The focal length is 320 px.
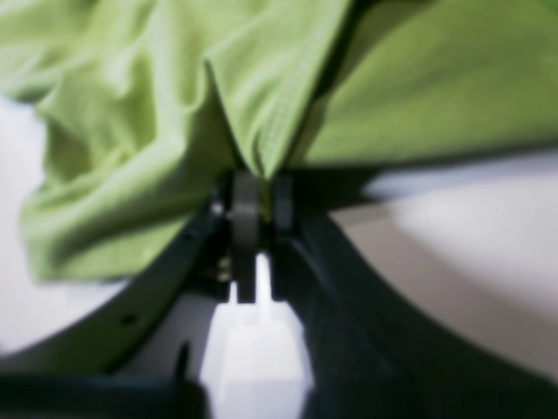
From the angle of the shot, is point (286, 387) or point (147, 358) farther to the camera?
point (286, 387)

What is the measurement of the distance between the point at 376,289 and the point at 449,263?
43mm

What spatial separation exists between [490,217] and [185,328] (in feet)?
0.29

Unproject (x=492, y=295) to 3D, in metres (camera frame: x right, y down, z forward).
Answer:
(0.059, 0.024, 0.093)

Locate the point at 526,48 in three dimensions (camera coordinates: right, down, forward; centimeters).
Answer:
(6.5, -4.2, 8.7)

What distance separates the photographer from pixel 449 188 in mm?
99

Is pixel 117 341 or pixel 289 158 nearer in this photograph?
pixel 117 341

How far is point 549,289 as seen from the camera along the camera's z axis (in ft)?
0.28

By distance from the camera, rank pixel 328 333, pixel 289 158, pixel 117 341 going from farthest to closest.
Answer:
pixel 289 158 > pixel 328 333 > pixel 117 341

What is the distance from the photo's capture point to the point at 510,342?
9.0 cm

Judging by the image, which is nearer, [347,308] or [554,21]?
[347,308]

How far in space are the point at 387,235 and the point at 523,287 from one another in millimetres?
37

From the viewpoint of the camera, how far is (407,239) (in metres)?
0.10

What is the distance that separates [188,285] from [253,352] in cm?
7.3

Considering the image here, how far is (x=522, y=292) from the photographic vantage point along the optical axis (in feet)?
0.29

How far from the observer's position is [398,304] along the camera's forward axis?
0.06 metres

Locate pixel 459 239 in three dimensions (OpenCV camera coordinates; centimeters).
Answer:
(5.2, 0.9, 9.7)

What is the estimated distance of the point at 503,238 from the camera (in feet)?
0.30

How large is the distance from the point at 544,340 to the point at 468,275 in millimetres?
23

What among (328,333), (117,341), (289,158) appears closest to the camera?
(117,341)

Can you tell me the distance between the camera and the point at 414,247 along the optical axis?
0.335ft

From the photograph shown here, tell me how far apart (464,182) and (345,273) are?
0.175ft

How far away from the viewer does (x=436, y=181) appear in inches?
3.95
